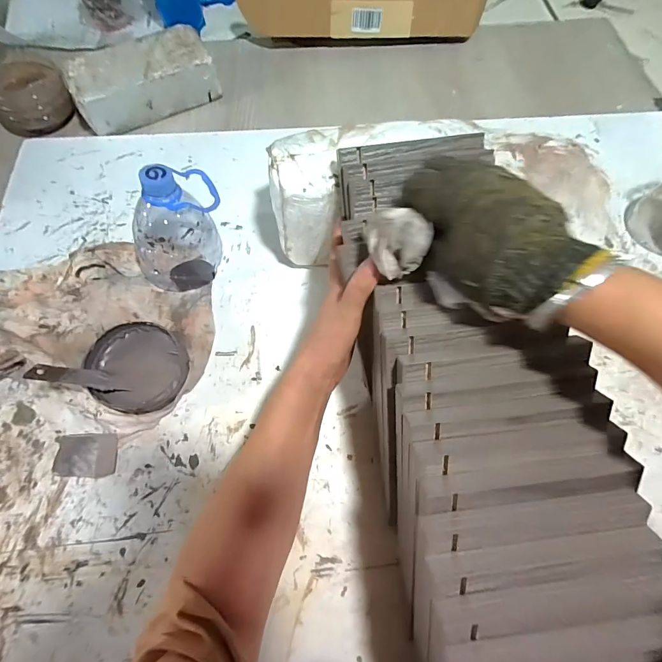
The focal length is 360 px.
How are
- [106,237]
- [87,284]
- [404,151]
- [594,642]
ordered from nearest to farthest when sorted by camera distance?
[594,642], [404,151], [87,284], [106,237]

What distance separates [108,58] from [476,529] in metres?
0.726

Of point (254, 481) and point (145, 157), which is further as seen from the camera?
point (145, 157)

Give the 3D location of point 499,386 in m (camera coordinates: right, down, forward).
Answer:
(0.120, 0.040, 0.256)

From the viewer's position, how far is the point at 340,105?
23.74 inches

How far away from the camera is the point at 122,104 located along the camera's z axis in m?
0.523

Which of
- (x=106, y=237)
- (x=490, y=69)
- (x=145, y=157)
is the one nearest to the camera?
(x=106, y=237)

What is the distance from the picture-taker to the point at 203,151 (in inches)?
21.44

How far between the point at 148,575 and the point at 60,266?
37.0 cm

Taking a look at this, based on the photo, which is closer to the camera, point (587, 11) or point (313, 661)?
point (313, 661)

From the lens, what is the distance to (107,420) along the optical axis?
1.197 feet

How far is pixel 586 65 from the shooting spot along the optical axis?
0.651m

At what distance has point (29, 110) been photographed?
0.524 meters

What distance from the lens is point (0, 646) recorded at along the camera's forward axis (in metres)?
0.308

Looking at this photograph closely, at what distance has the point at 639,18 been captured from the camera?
754 millimetres

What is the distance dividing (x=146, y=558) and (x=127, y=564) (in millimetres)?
17

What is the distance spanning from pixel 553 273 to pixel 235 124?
55.7 centimetres

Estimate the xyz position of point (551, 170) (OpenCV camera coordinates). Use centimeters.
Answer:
(33.6, -24.5, 54.7)

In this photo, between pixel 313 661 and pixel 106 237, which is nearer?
pixel 313 661

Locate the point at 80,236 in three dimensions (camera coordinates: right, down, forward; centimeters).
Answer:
(-33.2, -12.5, 47.3)

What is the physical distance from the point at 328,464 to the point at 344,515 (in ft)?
0.162

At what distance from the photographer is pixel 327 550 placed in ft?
1.107

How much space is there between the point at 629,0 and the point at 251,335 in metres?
1.085
